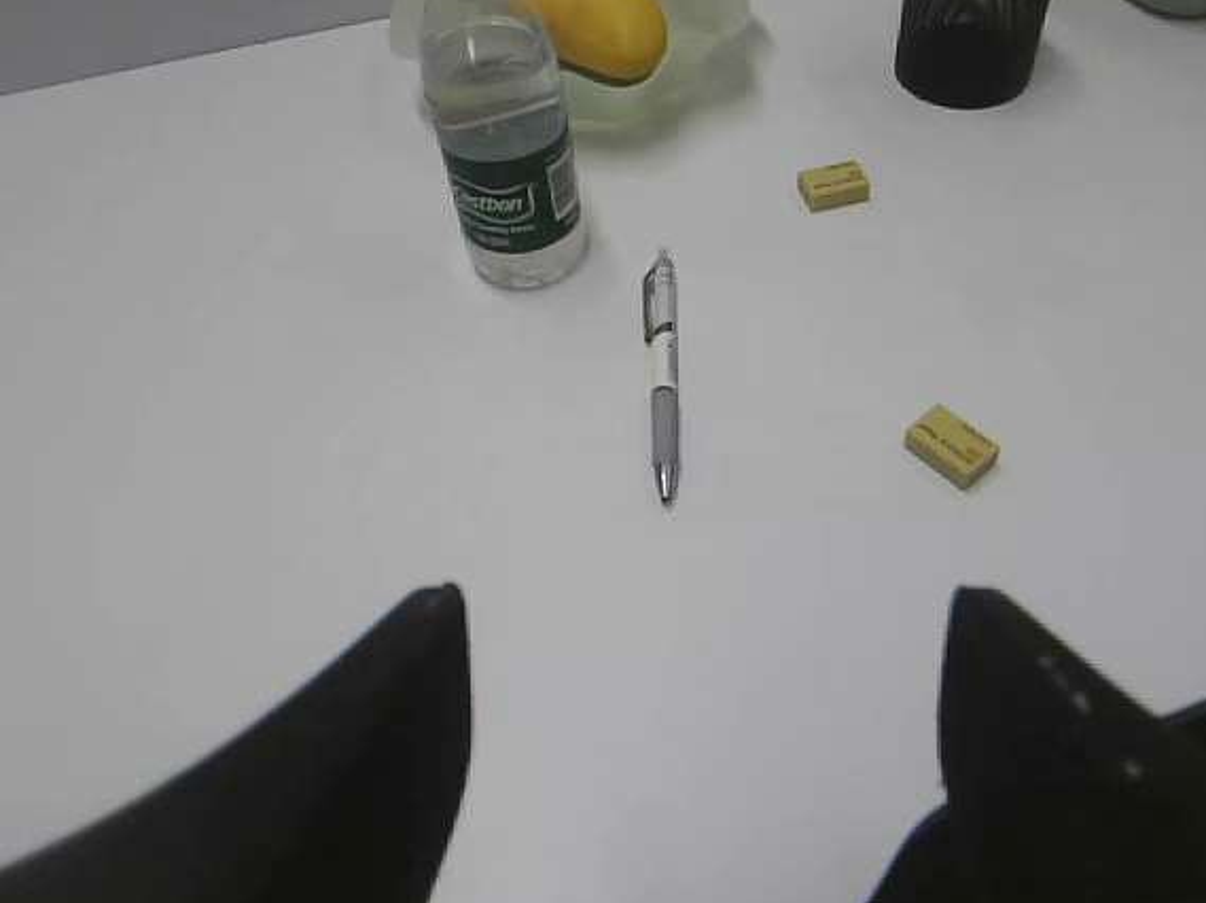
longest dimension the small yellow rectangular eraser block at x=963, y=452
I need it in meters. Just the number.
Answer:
0.034
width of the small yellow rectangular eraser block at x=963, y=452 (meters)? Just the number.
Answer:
0.024
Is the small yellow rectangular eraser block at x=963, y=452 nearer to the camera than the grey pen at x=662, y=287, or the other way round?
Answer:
small yellow rectangular eraser block
